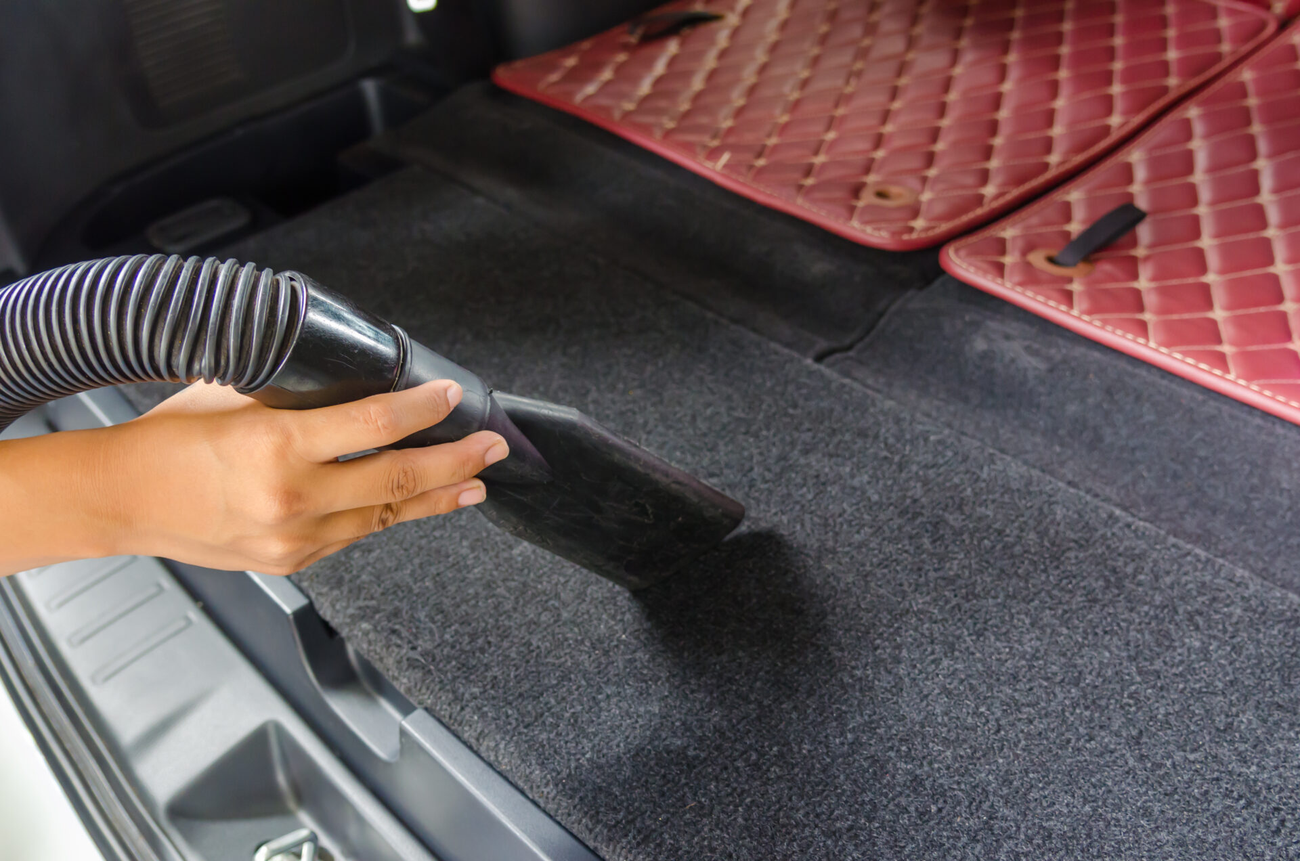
Prompt: the vacuum nozzle at (x=544, y=441) vs the black velcro strap at (x=667, y=24), which is further away
Response: black velcro strap

